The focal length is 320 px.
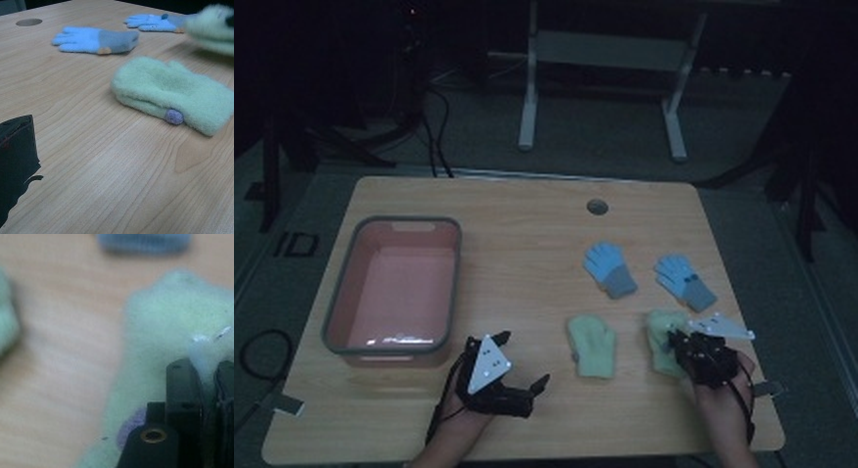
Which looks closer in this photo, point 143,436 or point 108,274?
point 143,436

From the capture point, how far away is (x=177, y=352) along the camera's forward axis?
0.299 feet

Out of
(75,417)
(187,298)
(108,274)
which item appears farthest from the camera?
(108,274)

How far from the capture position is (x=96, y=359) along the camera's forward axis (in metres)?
0.169

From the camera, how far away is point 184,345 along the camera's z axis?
0.089m

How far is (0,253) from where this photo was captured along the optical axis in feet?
0.729

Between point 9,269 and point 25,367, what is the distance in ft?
0.242

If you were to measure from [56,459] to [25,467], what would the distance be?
0.043ft

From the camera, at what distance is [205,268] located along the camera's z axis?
20.0cm

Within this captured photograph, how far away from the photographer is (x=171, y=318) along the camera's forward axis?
91 millimetres

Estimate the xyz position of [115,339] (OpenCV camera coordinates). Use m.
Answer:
(0.000, -0.006, 0.175)

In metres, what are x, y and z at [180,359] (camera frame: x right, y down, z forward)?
(0.018, 0.003, 0.091)

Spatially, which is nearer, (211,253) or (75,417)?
(75,417)

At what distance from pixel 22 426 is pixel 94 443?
0.035 meters

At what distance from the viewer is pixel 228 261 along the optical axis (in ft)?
0.662

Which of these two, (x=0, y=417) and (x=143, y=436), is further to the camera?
(x=0, y=417)

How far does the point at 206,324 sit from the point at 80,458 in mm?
84

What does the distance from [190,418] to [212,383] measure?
2.3 cm

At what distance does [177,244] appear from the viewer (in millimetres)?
198

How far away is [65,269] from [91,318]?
0.143 feet

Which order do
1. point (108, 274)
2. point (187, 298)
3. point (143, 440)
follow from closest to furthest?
1. point (143, 440)
2. point (187, 298)
3. point (108, 274)

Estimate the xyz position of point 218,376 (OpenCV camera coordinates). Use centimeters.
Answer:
(2.8, 0.7, 8.4)

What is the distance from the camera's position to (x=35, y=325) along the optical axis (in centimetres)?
18.6
